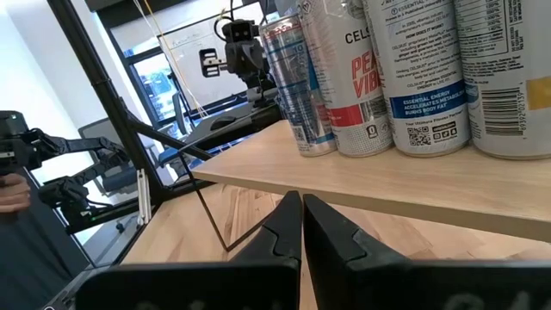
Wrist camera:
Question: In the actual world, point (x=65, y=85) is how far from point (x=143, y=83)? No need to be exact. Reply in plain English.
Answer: In the real scene, point (x=65, y=85) and point (x=143, y=83) are separated by 3 feet, point to point.

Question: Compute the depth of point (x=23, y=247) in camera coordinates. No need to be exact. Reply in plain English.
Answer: In this image, the depth of point (x=23, y=247) is roughly 7 feet.

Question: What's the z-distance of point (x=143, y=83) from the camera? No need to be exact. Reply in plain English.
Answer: The depth of point (x=143, y=83) is 12 feet.

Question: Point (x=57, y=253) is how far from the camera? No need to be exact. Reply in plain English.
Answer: From the lens, point (x=57, y=253) is about 8 feet away.

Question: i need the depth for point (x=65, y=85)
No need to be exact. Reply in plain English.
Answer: The photo places point (x=65, y=85) at a depth of 10 feet.

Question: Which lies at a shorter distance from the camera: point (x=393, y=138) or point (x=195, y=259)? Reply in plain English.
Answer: Between point (x=393, y=138) and point (x=195, y=259), the one that comes first in depth is point (x=393, y=138).

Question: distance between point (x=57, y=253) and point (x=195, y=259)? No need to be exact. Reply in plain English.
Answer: The 3D distance between point (x=57, y=253) and point (x=195, y=259) comes to 9 feet.

